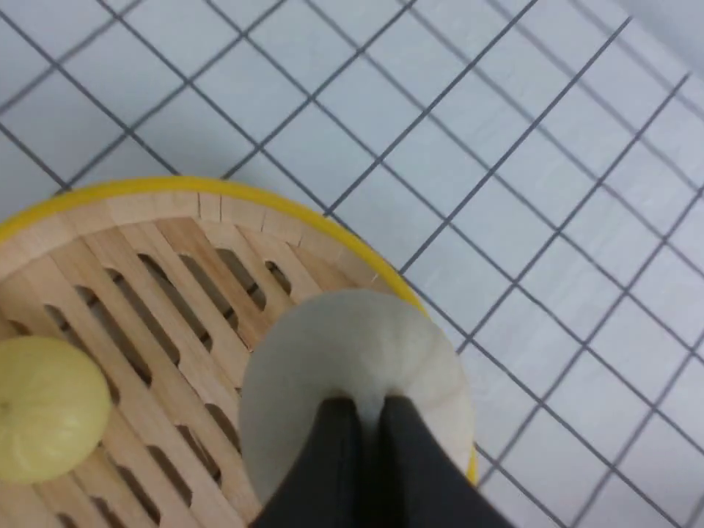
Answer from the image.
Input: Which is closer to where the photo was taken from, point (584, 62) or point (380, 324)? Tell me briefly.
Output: That would be point (380, 324).
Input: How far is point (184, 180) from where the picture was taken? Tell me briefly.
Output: That's 27.9 centimetres.
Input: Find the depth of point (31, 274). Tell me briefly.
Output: Roughly 28.1 centimetres from the viewpoint.
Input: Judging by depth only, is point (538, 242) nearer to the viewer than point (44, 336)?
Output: no
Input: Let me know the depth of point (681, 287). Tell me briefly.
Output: The depth is 38.1 centimetres.
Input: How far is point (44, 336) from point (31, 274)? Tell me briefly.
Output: Best guess: 4.0 centimetres.
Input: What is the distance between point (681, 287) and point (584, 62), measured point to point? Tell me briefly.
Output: Straight line: 14.7 centimetres.
